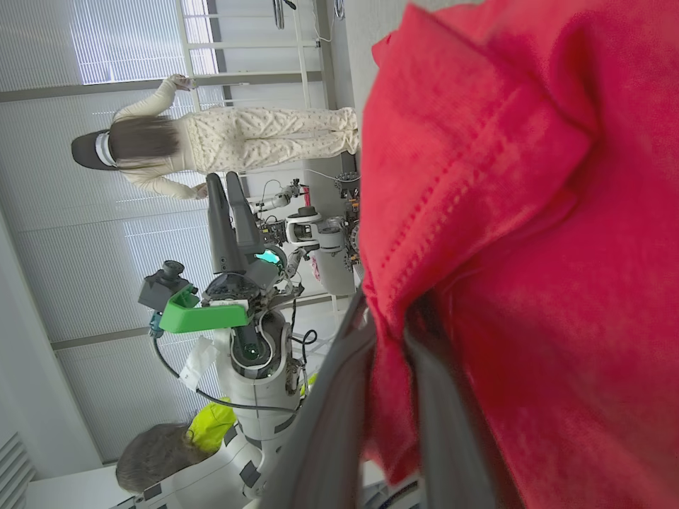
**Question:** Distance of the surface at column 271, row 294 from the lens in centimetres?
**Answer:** 35 cm.

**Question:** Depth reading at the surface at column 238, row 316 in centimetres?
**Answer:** 31 cm.

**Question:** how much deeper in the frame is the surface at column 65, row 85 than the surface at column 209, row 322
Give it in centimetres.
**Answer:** 218 cm.

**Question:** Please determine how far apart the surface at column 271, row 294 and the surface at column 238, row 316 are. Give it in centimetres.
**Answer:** 5 cm.

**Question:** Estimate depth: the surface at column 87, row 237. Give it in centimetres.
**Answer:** 267 cm.

